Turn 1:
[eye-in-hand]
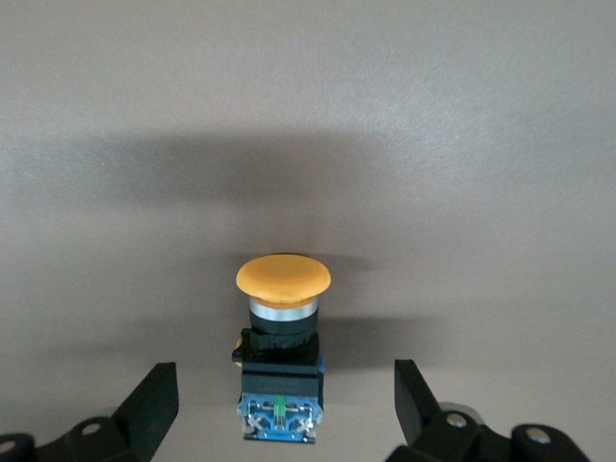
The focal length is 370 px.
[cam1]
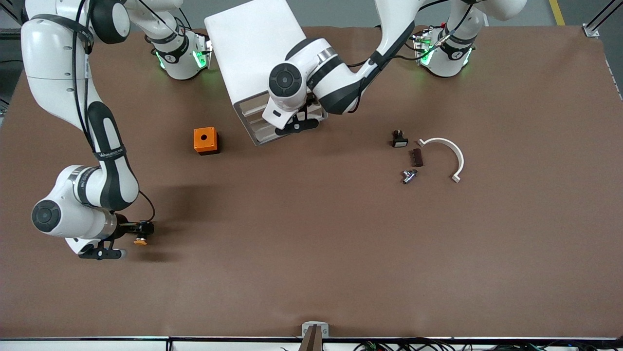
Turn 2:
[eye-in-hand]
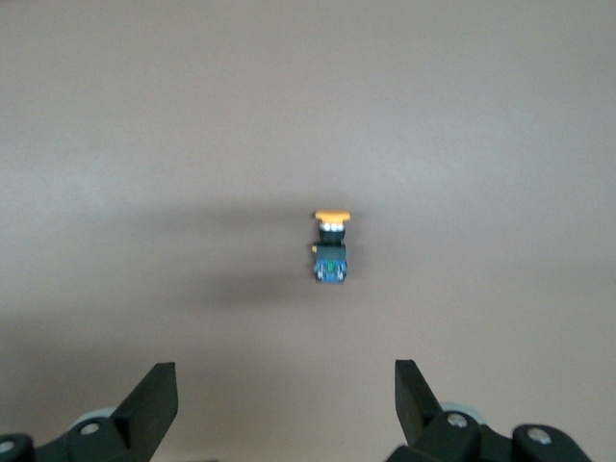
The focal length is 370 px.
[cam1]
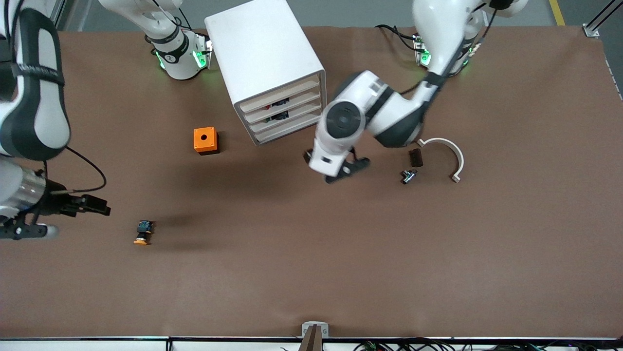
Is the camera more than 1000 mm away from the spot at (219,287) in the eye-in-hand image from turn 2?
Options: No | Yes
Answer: No
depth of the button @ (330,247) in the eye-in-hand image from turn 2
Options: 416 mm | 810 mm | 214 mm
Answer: 416 mm
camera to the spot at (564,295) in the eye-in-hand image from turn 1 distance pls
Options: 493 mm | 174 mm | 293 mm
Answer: 174 mm
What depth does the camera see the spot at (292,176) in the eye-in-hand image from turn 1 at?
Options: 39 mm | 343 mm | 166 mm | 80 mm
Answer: 166 mm
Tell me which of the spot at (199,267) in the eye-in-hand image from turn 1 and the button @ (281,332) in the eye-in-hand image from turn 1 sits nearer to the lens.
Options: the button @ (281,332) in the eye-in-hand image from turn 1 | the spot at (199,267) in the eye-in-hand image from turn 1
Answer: the button @ (281,332) in the eye-in-hand image from turn 1
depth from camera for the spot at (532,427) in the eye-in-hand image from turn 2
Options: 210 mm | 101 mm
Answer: 101 mm
